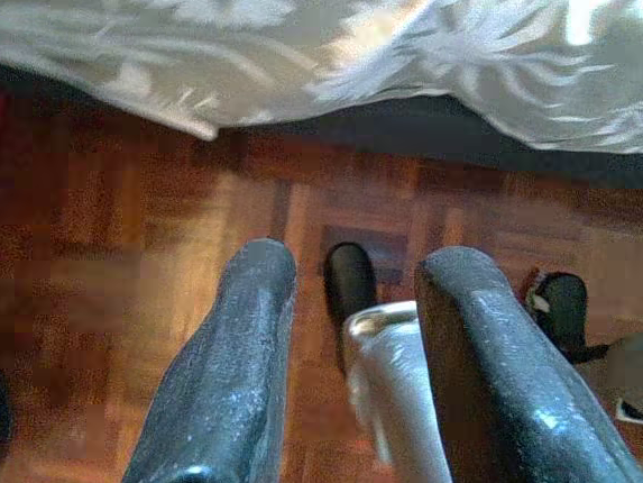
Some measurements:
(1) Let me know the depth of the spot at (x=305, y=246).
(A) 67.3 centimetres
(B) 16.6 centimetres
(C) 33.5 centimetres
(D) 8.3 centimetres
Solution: (A) 67.3 centimetres
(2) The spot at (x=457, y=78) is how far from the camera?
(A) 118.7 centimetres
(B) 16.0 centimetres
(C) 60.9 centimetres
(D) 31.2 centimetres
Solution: (D) 31.2 centimetres
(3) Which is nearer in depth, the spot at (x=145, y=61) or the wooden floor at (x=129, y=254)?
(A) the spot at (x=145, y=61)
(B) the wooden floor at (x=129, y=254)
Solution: (A) the spot at (x=145, y=61)
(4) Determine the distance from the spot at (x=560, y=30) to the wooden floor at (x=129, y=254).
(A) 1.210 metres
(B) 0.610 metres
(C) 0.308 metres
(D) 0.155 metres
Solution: (B) 0.610 metres
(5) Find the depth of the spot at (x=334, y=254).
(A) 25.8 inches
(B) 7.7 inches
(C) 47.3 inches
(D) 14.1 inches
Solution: (A) 25.8 inches
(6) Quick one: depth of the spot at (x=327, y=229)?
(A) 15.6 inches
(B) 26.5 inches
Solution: (B) 26.5 inches
